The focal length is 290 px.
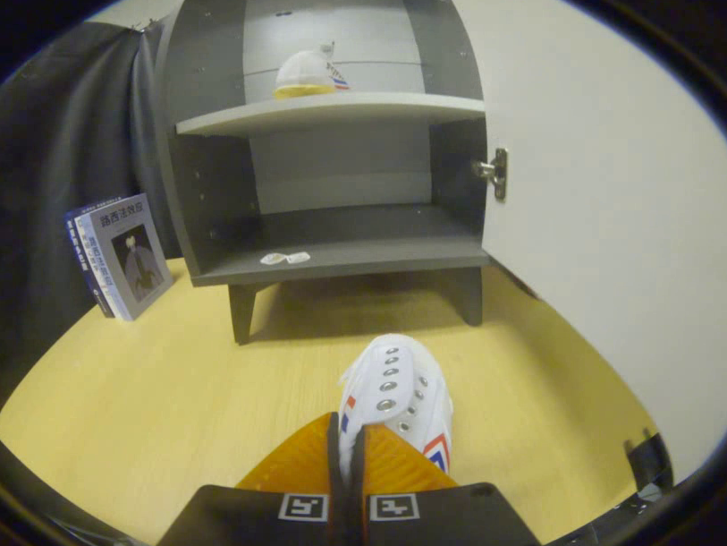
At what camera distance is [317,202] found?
1.858 ft

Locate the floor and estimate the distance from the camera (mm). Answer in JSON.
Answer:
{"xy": [144, 396], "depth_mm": 266}

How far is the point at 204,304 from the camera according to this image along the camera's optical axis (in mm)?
466

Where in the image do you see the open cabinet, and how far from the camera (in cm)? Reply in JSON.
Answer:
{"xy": [324, 110], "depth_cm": 27.0}

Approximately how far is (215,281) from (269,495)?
0.283m

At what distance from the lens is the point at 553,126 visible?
16.7 centimetres

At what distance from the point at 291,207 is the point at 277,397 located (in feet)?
1.374

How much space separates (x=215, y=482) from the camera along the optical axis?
0.175m

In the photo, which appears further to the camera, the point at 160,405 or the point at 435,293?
the point at 435,293

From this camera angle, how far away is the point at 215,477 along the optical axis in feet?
0.593

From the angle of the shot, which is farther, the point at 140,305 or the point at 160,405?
the point at 140,305

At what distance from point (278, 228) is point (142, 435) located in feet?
1.287

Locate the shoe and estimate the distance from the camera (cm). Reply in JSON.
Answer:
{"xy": [400, 396], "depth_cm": 14.3}

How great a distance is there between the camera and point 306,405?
272 millimetres

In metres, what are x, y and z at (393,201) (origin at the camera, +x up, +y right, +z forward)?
(0.168, 0.063, 0.585)

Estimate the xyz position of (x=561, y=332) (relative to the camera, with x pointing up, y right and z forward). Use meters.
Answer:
(-0.091, 0.294, 0.354)

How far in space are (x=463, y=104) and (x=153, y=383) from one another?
0.541 metres

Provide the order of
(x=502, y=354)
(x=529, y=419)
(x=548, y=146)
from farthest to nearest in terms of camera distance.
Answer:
(x=502, y=354), (x=529, y=419), (x=548, y=146)

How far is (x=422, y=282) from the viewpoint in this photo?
50.6 centimetres

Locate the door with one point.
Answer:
(619, 235)

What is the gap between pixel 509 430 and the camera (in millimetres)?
223
